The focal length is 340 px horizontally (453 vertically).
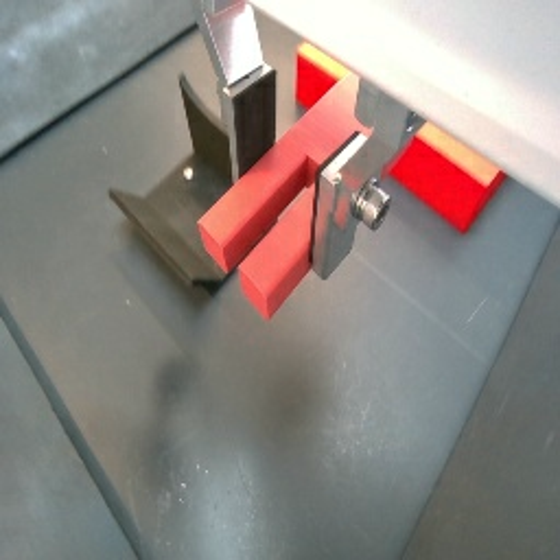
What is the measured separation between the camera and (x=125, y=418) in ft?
0.870

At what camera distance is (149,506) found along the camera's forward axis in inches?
9.37

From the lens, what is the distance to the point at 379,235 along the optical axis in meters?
0.331

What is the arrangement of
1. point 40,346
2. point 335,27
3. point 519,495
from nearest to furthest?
point 335,27
point 519,495
point 40,346

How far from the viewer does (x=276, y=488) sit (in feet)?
0.786

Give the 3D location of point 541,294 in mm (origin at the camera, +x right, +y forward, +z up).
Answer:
(220, 277, -9)

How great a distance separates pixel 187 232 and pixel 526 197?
342 mm

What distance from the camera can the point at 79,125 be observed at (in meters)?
0.420

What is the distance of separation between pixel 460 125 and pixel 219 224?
3.57 inches

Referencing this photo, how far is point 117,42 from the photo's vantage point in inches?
17.74

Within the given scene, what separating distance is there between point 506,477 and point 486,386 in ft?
0.202

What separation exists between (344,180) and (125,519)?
0.766 ft

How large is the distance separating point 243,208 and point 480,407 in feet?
0.708

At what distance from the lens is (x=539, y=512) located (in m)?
0.182

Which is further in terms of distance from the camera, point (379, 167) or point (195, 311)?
point (195, 311)

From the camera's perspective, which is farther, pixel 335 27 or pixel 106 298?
pixel 106 298

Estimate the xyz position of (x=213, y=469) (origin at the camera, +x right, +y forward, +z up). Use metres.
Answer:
(-0.044, 0.247, -0.103)

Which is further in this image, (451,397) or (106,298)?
(106,298)

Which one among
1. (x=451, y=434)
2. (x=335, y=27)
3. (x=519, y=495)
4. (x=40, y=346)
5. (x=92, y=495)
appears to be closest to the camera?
(x=335, y=27)

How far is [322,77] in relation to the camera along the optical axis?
1.227 ft

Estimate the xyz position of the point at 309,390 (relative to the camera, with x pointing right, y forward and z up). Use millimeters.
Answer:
(28, 269, -65)

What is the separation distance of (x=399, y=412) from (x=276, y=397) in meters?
0.094

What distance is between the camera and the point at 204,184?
0.358 metres
